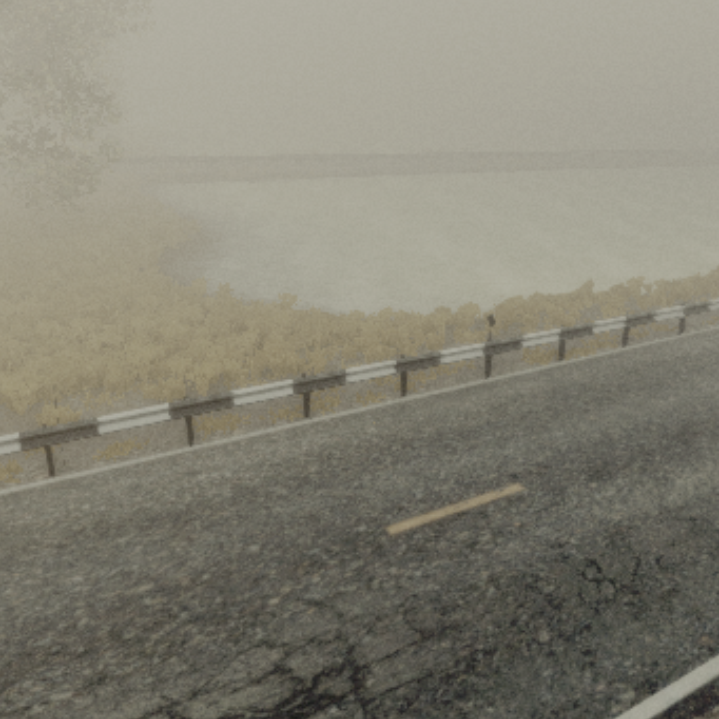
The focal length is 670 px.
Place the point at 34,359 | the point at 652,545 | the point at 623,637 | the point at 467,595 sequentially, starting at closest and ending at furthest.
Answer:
the point at 623,637, the point at 467,595, the point at 652,545, the point at 34,359

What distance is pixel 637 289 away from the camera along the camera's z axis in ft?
63.4

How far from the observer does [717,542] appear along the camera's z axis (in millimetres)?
8957

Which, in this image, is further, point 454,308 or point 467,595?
point 454,308

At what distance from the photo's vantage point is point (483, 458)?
11.1 metres

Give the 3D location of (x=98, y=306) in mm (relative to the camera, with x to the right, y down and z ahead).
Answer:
(-6429, -1461, 18354)

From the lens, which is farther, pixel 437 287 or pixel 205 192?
pixel 205 192

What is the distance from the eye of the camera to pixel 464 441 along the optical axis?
11.6 meters

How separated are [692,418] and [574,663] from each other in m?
6.38

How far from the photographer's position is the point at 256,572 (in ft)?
29.3

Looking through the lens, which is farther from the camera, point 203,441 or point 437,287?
point 437,287

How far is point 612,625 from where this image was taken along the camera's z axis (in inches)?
309

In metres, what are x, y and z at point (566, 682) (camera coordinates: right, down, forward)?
(2.22, 3.36, 7.23)

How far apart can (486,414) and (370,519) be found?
372 cm

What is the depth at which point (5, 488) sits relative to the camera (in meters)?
11.4

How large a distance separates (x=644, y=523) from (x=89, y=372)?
10974 millimetres

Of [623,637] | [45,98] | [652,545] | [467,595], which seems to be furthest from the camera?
[45,98]

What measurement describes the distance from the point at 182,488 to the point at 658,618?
6.84 metres

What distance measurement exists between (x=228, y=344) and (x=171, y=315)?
2.16 metres

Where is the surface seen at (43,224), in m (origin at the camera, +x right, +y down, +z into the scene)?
(-11.75, -5.33, 27.60)
